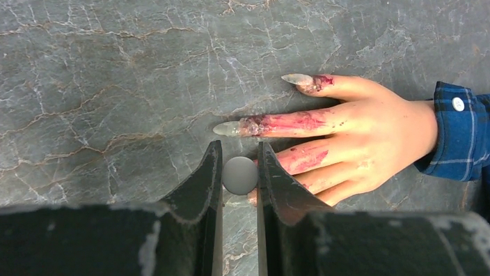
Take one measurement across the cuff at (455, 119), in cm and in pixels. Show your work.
Physical size ≈ 8.3 cm
Edge pixels: (440, 176), (465, 87)
Apparent size = sqrt((465 - 440)^2 + (176 - 87)^2) = 92 px
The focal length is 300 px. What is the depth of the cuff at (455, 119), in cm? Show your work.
Distance from the camera = focal length * physical size / apparent size = 300 * 8.3 / 92 = 27.1 cm
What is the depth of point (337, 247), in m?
0.032
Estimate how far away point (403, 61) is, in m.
0.305
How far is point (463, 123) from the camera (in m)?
0.256
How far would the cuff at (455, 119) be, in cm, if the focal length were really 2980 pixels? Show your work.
Distance from the camera = focal length * physical size / apparent size = 2980 * 8.3 / 92 = 268.8 cm
